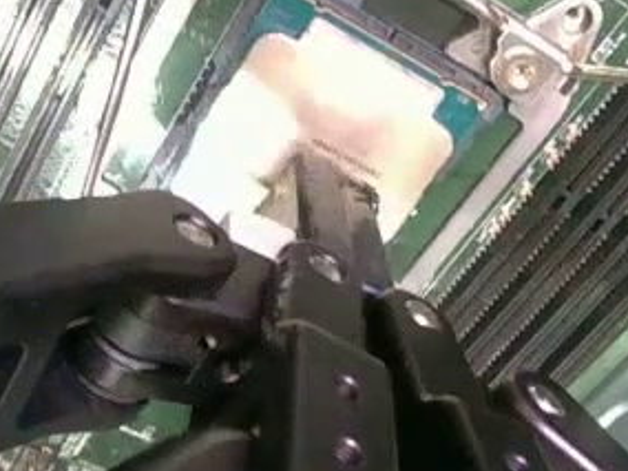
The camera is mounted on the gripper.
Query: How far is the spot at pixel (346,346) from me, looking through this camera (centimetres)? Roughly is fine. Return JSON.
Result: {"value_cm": 10}
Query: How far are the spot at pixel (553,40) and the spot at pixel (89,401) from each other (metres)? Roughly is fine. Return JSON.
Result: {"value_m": 0.11}
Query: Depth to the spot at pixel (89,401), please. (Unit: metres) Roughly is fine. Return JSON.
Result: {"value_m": 0.10}
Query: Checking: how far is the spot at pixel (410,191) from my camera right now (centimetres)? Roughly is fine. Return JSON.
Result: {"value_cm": 17}
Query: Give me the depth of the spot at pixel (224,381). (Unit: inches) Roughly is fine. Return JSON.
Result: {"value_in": 4}
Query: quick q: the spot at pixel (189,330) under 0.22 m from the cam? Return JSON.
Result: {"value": true}
